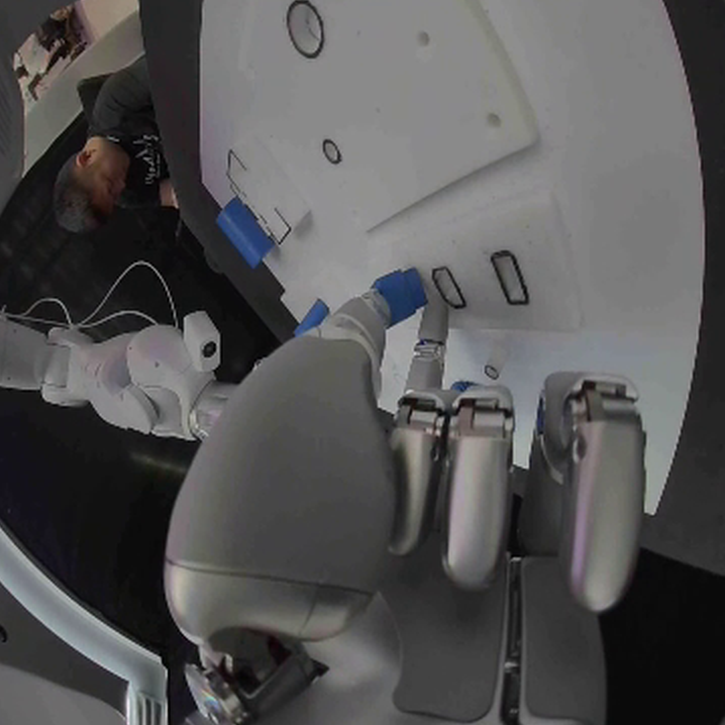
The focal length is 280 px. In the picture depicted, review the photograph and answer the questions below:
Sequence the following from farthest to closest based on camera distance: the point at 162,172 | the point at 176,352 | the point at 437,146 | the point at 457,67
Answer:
the point at 162,172
the point at 176,352
the point at 437,146
the point at 457,67

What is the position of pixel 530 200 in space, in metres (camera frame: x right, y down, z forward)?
(0.060, -0.046, 0.082)

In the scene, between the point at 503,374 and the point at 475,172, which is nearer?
the point at 475,172

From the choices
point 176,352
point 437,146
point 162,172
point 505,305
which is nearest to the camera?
point 437,146

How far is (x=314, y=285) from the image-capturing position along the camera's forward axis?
25.5cm

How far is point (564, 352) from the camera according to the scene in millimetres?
121

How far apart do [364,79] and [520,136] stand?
0.062m

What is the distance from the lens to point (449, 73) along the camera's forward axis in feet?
0.223

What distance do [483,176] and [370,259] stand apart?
0.099 m

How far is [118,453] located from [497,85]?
151.3 centimetres

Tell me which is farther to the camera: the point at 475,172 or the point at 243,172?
the point at 243,172

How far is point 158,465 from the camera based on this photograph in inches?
42.45

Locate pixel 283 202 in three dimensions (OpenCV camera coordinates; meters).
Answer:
(-0.057, -0.092, 0.181)

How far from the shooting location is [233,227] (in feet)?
0.805

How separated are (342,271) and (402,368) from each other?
0.102 metres

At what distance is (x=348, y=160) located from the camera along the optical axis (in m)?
0.124

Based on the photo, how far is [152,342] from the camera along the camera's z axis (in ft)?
0.812

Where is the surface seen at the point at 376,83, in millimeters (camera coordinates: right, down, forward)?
(6, -86, 85)

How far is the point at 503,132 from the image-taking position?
7.0 centimetres

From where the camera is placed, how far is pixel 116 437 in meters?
0.933

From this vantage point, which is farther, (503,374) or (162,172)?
(162,172)

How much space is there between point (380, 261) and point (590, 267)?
0.116 metres

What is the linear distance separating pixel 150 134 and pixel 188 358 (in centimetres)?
88.6
